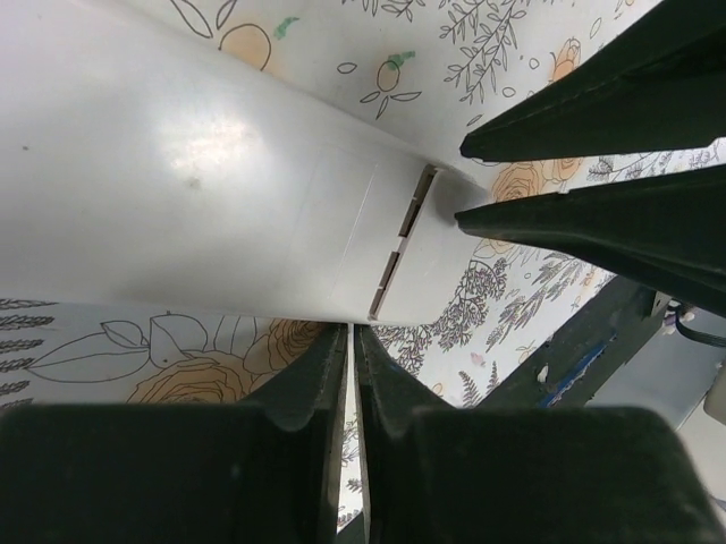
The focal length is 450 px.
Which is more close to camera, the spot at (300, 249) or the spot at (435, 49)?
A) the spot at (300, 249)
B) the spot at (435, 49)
A

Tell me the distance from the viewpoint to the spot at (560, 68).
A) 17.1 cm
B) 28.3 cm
A

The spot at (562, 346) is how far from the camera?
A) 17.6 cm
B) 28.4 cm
B

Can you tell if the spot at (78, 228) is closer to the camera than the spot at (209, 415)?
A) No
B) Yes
A

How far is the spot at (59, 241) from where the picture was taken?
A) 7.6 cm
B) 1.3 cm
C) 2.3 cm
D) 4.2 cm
A

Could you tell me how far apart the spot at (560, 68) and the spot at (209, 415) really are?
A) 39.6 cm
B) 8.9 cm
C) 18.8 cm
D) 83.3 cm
C

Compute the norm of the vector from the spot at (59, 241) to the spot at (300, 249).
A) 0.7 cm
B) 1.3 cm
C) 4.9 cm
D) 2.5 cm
C

